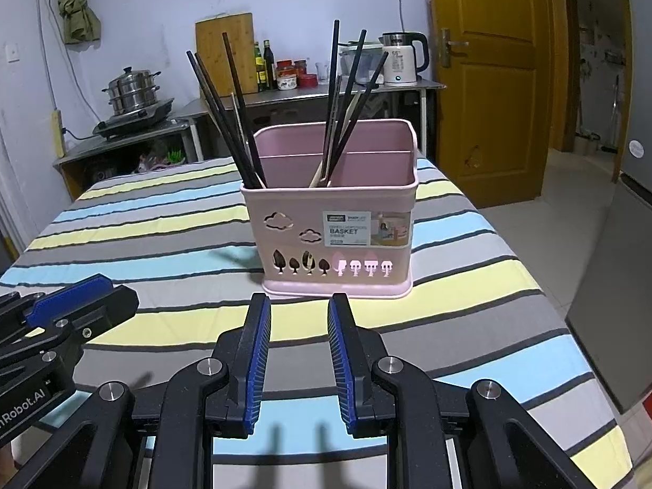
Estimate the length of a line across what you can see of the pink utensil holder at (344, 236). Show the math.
Physical size ≈ 13.6 cm
Edges: (247, 208), (412, 208)
Size in pixels = 412 - 247 = 165 px
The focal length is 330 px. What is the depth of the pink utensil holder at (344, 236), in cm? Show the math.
Distance from the camera = focal length · physical size / size in pixels = 330 · 13.6 / 165 = 27.2 cm
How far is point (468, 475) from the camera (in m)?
0.051
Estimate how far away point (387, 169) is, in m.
0.276
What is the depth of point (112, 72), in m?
1.504
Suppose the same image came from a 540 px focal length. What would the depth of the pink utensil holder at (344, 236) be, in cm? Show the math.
Distance from the camera = focal length · physical size / size in pixels = 540 · 13.6 / 165 = 44.5 cm
